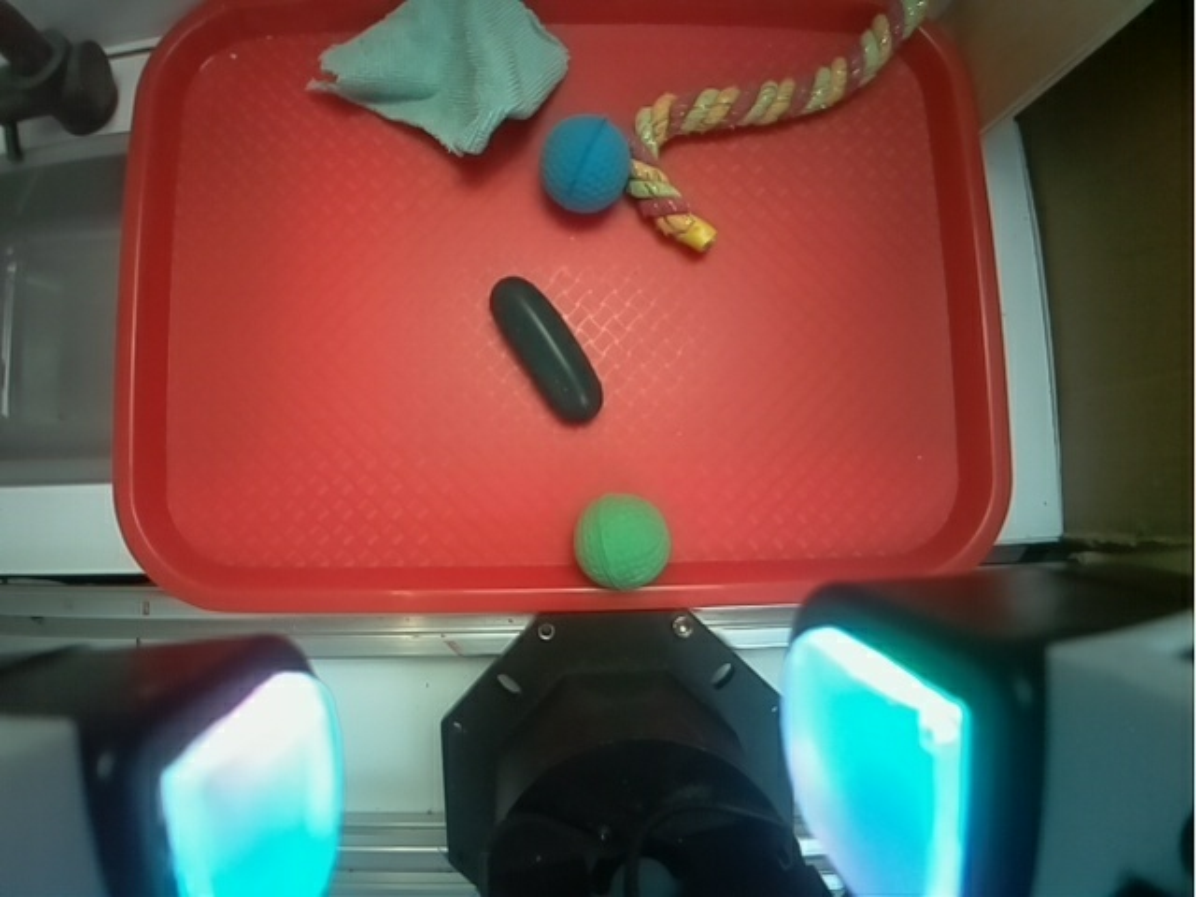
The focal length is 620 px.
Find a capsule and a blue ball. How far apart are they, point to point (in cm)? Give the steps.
Capsule: pixel (546, 348), depth ≈ 26.5 cm
Blue ball: pixel (589, 163), depth ≈ 25.5 cm
Gap in the image plane ≈ 7.9 cm
Depth gap = 26.5 - 25.5 = 1.0 cm
Total distance = sqrt(gap in the image plane^2 + depth gap^2) = sqrt(7.9^2 + 1.0^2) = 8.0 cm
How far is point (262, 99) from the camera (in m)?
0.293
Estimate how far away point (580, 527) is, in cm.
25.9
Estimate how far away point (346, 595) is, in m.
0.269
